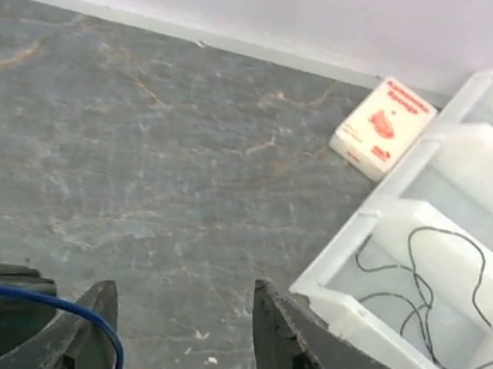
[request] Hey, how wide's the small white box located at (x=393, y=116) (centimetres)?
[reply] About 6.8cm, judging by the image.
[request] Range to the small white box located at (x=393, y=116) (centimetres)?
[reply] Somewhere near 59.0cm.
